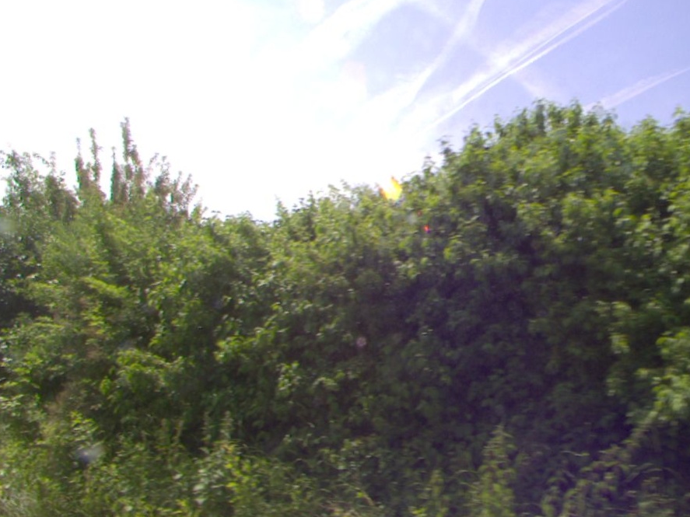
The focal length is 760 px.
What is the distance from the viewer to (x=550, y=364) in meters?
6.54

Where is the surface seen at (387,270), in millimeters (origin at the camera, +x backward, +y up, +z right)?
(-7602, -114, 437)

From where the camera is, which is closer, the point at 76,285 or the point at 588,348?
the point at 588,348

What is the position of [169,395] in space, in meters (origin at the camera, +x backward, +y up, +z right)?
(-8.18, -1.36, -1.77)

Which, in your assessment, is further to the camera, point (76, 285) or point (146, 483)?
point (76, 285)

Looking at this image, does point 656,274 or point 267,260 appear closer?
point 656,274

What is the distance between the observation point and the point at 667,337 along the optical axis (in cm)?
586

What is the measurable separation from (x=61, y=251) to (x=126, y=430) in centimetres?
394

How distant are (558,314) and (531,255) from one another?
78cm

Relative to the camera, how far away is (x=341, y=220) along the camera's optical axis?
839 cm

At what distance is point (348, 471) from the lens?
6.91 metres

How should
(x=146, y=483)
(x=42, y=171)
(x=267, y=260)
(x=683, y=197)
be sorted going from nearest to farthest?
(x=683, y=197) → (x=146, y=483) → (x=267, y=260) → (x=42, y=171)

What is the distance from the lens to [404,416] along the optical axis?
6.84 m

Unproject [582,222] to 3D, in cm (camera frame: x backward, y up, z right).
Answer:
(-605, 29, 193)

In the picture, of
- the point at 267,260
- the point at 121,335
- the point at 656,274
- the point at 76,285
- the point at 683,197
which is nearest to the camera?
the point at 656,274

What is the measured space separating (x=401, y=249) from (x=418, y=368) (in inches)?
46.5

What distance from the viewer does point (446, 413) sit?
6644mm

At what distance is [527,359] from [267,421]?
9.01 ft

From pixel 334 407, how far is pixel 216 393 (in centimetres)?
153

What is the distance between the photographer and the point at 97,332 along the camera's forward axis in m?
9.27

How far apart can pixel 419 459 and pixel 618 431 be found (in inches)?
69.6

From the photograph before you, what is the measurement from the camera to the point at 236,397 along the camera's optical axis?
7833 mm

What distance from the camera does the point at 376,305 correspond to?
7114 mm
